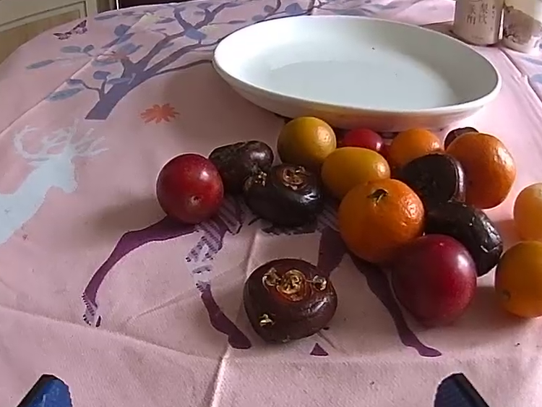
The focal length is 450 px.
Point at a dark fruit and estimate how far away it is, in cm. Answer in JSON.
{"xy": [287, 300], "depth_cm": 18.7}
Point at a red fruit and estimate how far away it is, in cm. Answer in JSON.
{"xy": [187, 189], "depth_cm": 23.8}
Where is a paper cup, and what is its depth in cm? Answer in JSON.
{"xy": [525, 6], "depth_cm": 41.4}
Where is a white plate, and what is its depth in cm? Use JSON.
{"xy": [352, 71], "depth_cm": 39.0}
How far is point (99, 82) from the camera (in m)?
0.43
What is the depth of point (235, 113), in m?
0.35
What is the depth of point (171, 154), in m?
0.31
